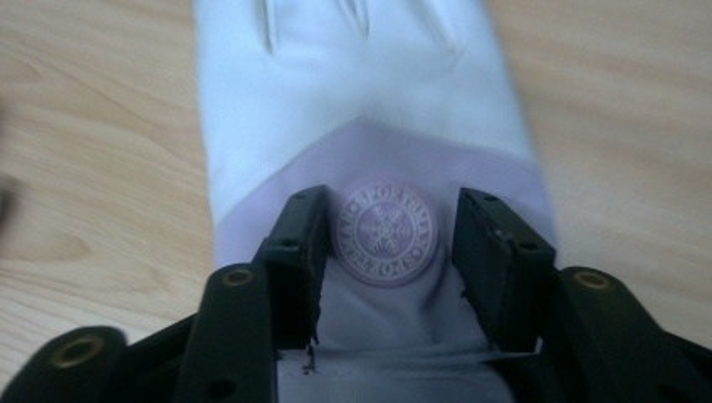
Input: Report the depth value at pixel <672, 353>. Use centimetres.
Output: 5.0 cm from the camera.
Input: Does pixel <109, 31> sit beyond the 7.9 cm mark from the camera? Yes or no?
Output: Yes.
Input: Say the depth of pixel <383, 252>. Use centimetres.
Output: Close to 10.1 cm.
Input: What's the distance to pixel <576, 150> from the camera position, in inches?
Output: Estimated at 5.3 in.
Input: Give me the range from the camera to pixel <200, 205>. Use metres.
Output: The depth is 0.143 m.
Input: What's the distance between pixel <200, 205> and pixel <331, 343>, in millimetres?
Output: Roughly 79 mm.
